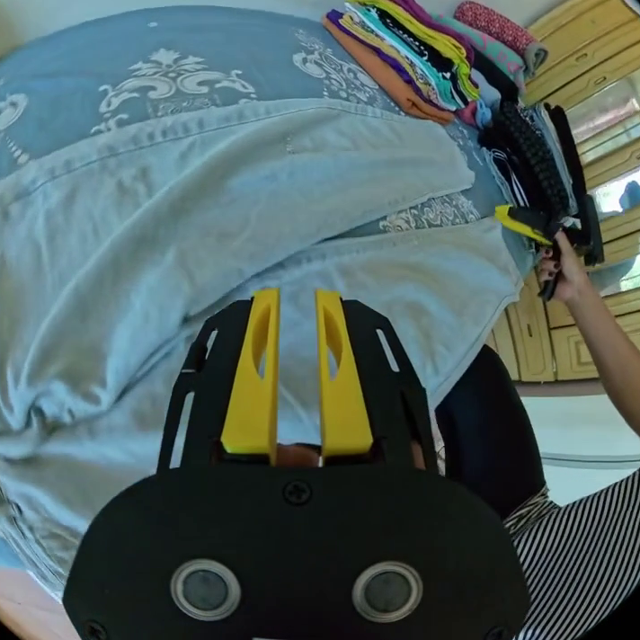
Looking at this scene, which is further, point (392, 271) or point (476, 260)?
point (476, 260)

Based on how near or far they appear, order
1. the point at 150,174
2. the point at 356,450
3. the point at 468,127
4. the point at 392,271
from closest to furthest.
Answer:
the point at 356,450, the point at 150,174, the point at 392,271, the point at 468,127

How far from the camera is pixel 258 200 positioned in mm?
308

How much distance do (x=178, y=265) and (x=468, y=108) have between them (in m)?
1.197

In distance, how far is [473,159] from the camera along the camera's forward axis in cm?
72.3

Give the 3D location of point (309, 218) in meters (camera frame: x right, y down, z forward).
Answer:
(-0.013, -0.141, 0.335)

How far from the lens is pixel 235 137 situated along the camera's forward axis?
31.5 centimetres

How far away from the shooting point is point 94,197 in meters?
0.209

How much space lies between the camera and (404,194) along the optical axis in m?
0.461

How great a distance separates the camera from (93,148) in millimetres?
197

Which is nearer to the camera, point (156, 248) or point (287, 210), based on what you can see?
point (156, 248)

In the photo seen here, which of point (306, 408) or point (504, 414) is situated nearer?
point (306, 408)

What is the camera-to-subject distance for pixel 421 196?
1.605 feet

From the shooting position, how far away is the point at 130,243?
227 millimetres

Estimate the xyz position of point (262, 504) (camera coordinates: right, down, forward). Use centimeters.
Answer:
(-1.2, 4.1, 4.7)

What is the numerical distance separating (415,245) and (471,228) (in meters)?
0.283

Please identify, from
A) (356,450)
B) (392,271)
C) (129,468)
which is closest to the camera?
(356,450)

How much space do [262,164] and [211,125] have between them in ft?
0.360

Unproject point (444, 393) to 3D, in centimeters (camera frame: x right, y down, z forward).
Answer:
(23.5, 13.9, 43.9)

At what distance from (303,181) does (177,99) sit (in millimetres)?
274

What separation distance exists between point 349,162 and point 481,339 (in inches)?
18.18

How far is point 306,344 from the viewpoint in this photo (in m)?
0.311

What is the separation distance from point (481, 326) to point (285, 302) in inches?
18.27
